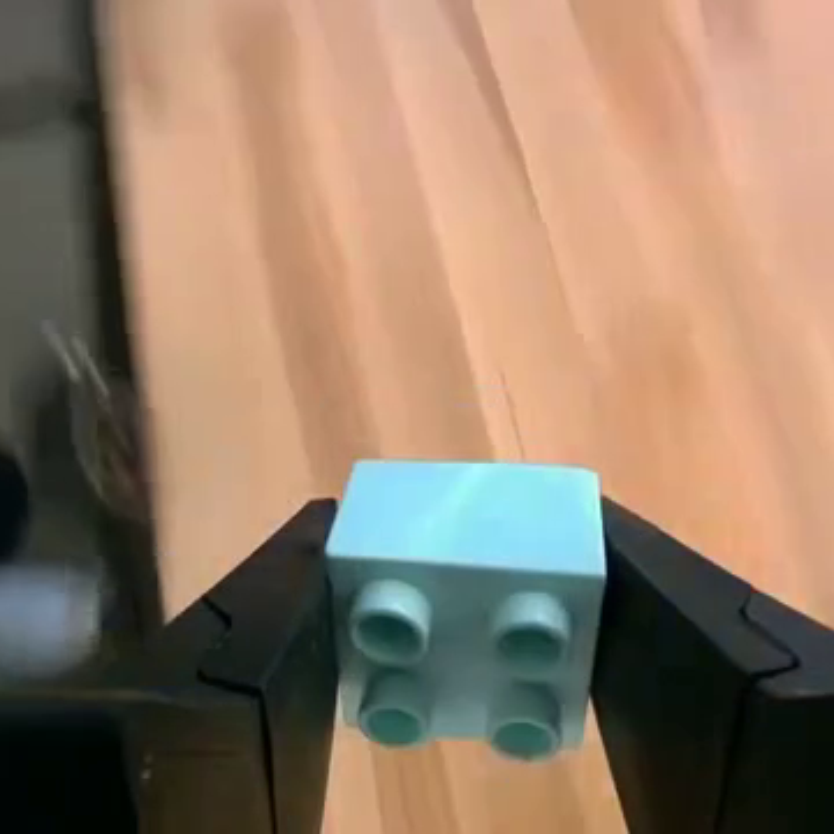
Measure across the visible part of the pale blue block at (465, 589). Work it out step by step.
Actual size ≈ 3.5 cm
Edge pixels: (459, 740), (471, 462)
Size in pixels = √((471 − 459)² + (740 − 462)²) = 278 px
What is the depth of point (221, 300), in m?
0.34
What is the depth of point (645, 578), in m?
0.08
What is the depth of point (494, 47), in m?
0.37
